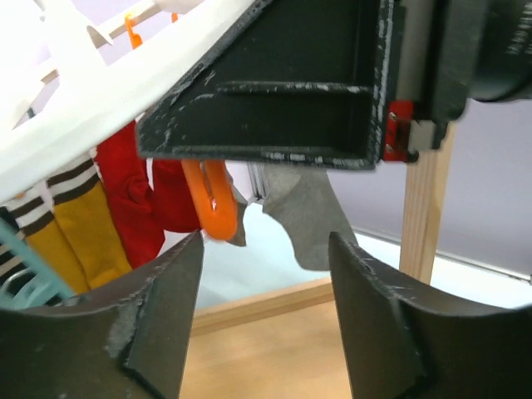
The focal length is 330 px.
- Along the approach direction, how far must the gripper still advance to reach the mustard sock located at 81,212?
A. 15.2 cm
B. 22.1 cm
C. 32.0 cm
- A
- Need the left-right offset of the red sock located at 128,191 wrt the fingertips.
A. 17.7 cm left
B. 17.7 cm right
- A
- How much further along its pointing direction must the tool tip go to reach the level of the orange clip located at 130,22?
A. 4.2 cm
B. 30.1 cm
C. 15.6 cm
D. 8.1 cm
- B
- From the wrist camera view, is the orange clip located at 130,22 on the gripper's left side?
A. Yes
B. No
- A
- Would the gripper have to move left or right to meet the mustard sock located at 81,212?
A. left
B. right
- A
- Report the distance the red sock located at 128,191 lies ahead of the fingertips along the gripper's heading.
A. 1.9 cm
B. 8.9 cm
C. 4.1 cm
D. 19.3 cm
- D
